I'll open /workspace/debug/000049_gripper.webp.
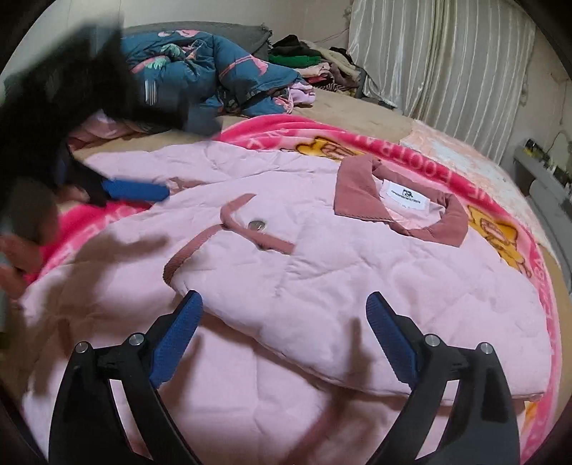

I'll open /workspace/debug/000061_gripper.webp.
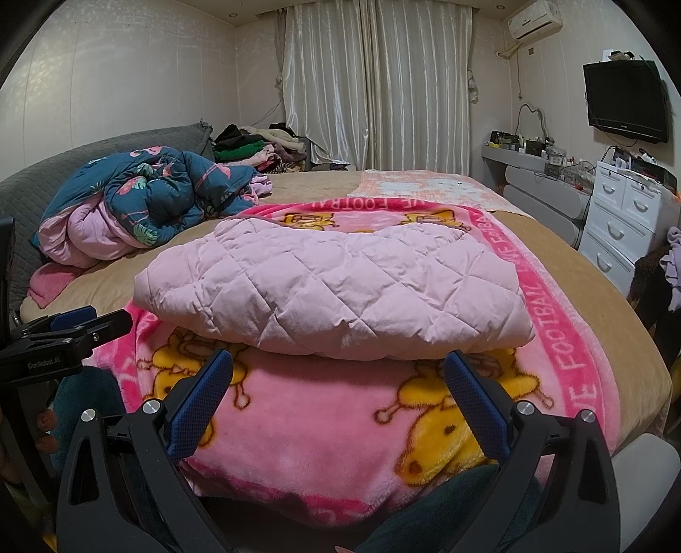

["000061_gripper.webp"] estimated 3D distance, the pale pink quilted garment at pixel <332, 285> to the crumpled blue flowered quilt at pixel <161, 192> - 95.3 centimetres
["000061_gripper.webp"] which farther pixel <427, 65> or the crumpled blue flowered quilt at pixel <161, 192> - pixel <427, 65>
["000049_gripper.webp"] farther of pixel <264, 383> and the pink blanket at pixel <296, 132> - the pink blanket at pixel <296, 132>
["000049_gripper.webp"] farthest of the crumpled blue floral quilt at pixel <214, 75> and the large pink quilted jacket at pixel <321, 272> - the crumpled blue floral quilt
